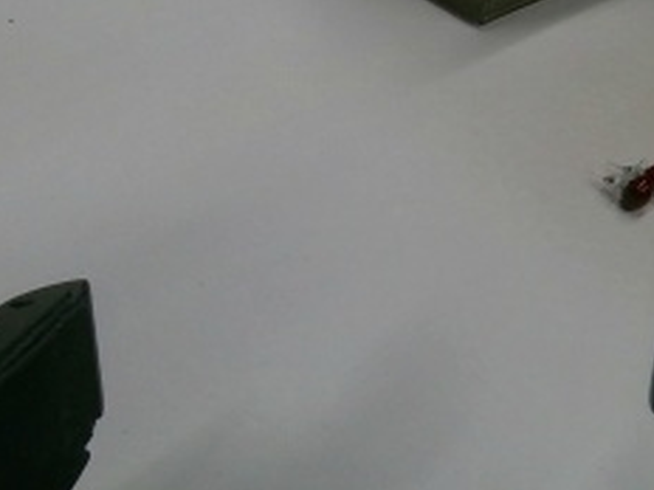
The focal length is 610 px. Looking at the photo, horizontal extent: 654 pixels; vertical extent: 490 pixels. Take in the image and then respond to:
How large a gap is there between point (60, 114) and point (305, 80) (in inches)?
3.44

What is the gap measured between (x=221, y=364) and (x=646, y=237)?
0.470ft

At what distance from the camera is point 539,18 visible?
0.979 ft

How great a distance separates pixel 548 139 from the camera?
229 mm

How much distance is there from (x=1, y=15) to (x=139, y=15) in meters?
0.05

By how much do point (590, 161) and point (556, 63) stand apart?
69 millimetres

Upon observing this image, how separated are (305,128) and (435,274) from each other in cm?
7.2

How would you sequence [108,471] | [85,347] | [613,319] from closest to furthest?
[85,347] < [108,471] < [613,319]

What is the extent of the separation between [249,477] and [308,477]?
1.3 cm

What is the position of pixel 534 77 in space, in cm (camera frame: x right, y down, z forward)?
(8.6, -7.0, 25.9)

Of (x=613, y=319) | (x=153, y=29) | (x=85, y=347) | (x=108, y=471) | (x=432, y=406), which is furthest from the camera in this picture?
(x=153, y=29)

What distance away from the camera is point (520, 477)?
136 mm

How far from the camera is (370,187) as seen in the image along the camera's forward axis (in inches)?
7.68

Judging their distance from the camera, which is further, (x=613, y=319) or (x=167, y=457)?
(x=613, y=319)

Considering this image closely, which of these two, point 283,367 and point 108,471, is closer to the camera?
point 108,471

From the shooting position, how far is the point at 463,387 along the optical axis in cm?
15.0

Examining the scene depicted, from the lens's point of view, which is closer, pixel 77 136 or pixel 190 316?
pixel 190 316

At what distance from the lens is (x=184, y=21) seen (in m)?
0.25

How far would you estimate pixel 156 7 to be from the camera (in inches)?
9.90

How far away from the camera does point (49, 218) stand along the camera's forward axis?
0.17 m

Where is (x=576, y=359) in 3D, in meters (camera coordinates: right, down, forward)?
(0.065, 0.030, 0.161)

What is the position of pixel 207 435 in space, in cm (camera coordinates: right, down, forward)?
(-2.6, 4.2, 13.1)

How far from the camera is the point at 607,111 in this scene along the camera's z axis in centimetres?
24.9
